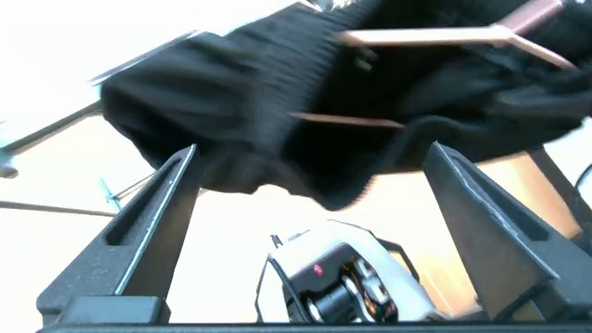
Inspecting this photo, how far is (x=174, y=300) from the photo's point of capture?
114.3 cm

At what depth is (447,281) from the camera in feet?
4.246

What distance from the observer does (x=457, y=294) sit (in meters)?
1.286

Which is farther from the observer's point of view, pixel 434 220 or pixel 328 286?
pixel 434 220

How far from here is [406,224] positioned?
1332mm

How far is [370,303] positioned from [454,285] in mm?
518

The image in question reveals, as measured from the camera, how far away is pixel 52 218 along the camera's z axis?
115.2cm

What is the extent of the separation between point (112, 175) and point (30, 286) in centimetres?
47.2

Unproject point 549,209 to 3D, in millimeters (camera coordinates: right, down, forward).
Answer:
(1232, 204, 1436)

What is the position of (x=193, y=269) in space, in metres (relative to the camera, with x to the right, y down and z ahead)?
(-0.389, 0.401, 1.176)

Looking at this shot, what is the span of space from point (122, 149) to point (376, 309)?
114.4cm

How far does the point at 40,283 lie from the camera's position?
109.0 cm

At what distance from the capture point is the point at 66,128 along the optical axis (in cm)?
121.7

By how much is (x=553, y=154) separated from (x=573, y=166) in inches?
3.34

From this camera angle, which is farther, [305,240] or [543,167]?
[543,167]

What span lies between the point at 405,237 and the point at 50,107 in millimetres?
1537

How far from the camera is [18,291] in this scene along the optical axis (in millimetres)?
1073

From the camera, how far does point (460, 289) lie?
1.292m

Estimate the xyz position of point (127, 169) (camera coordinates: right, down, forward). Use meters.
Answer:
(-0.669, 0.010, 1.211)

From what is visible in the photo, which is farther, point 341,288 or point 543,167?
point 543,167

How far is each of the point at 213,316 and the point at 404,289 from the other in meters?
0.709
